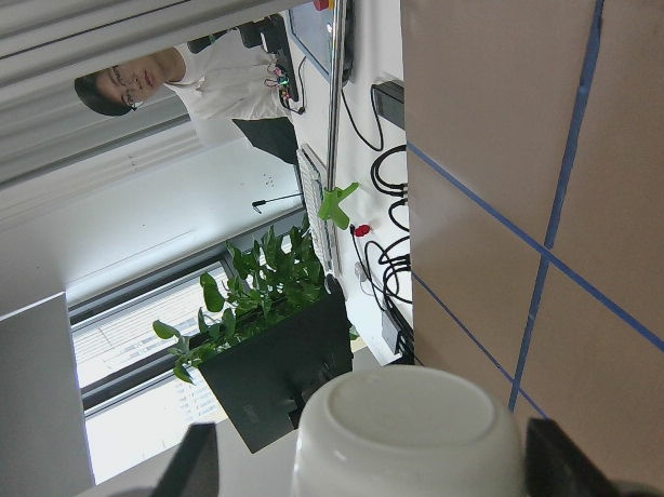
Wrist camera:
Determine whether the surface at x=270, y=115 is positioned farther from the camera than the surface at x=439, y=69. Yes
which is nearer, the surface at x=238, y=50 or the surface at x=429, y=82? The surface at x=429, y=82
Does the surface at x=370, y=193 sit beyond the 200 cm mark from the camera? No
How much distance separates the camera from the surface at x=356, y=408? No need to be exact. About 15 cm
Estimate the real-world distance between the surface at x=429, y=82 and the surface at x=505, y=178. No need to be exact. About 13 cm
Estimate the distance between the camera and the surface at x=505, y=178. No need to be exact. About 48 cm
